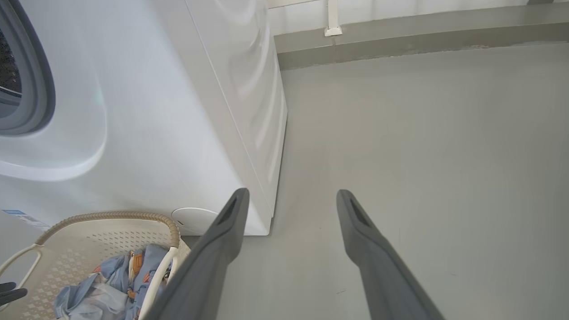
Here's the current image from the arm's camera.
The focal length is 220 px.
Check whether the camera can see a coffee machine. no
Looking at this photo, what's the depth of the washing machine at 177,110? [cm] 21.6 centimetres
